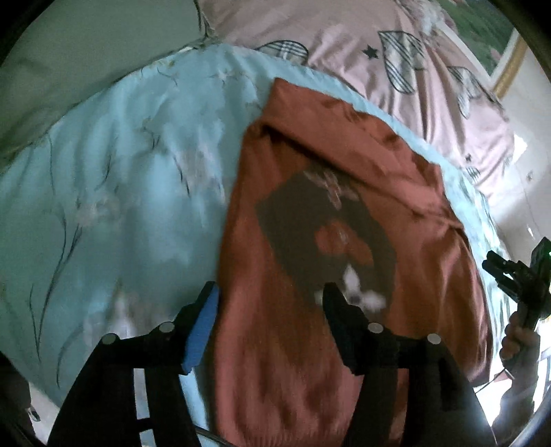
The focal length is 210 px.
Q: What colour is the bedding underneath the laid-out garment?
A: The bedding is light blue.
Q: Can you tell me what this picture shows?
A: A reddish-brown piece of clothing is spread out on a patterned bed, with dark gripper fingers at the bottom of the view and another gripper at the right edge.
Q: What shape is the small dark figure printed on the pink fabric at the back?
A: It is shaped like a star.
Q: Which is at a greater distance from the camera, the point at column 394, row 233 or the blue floral bedspread at pixel column 120, row 171?
A: The point at column 394, row 233
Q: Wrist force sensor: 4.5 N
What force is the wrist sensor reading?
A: 4.5 N
